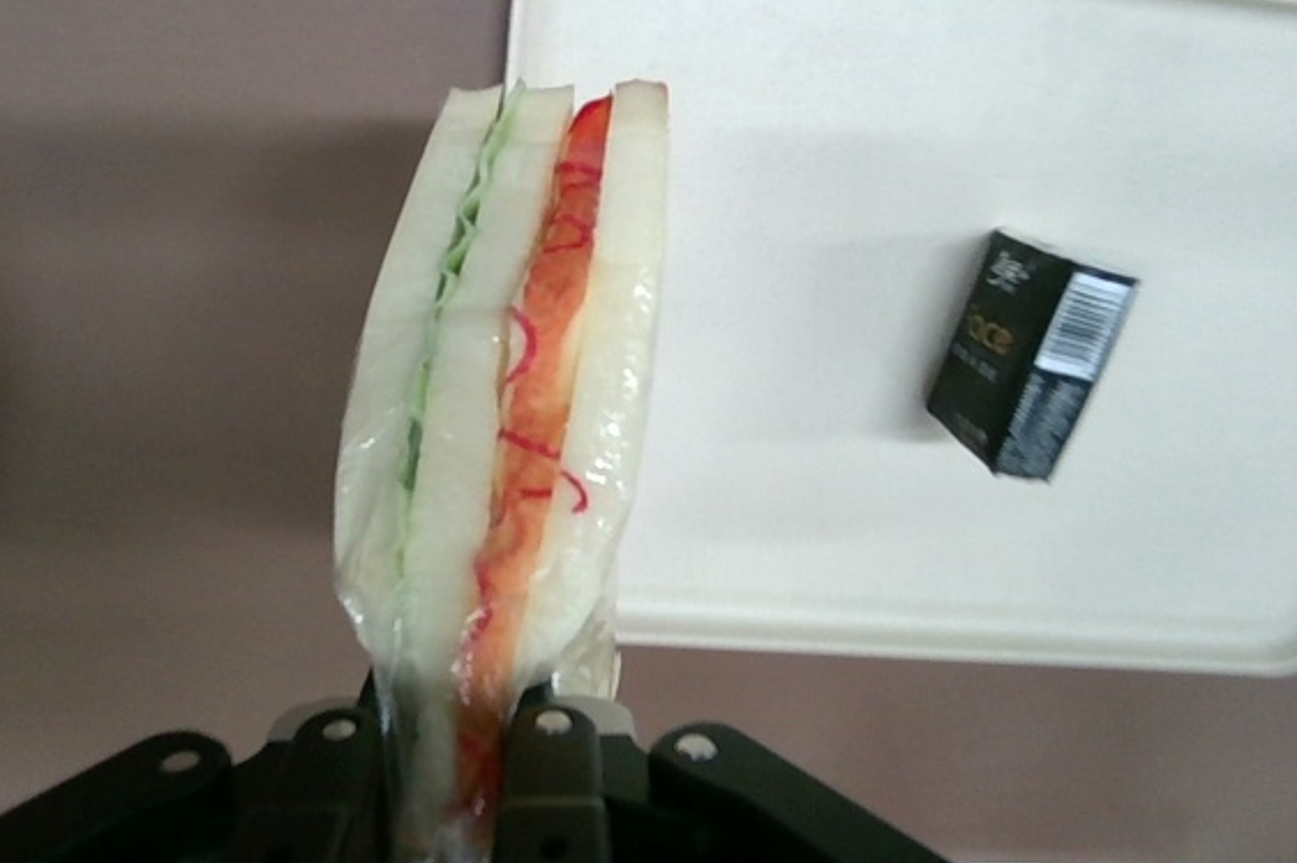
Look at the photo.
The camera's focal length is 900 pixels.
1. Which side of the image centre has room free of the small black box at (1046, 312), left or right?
left
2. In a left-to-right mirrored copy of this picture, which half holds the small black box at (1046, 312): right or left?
left
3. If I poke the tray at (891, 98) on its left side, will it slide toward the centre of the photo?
no
